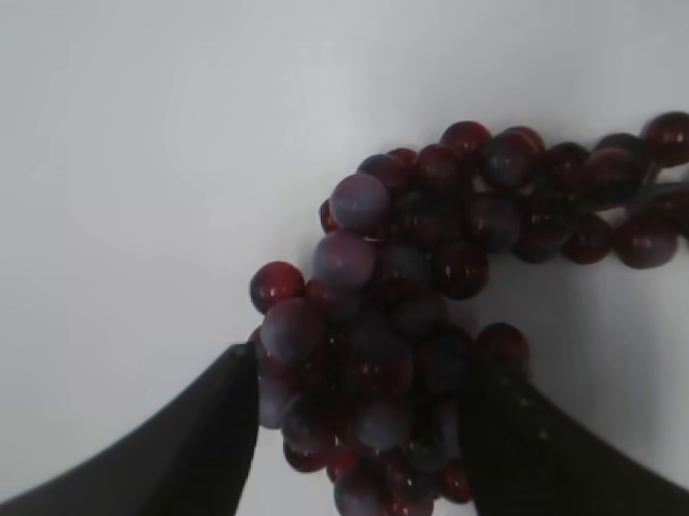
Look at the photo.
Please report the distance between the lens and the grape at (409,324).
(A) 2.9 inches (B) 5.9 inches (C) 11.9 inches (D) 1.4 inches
(B)
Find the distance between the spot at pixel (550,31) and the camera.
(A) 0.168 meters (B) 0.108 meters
(A)
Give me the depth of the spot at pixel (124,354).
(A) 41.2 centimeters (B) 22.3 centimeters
(B)
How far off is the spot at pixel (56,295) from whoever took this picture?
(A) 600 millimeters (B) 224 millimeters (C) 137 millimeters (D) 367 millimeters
(B)
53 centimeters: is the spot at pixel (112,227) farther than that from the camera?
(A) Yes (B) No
(B)
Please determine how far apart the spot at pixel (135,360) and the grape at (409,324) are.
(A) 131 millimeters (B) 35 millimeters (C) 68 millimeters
(A)
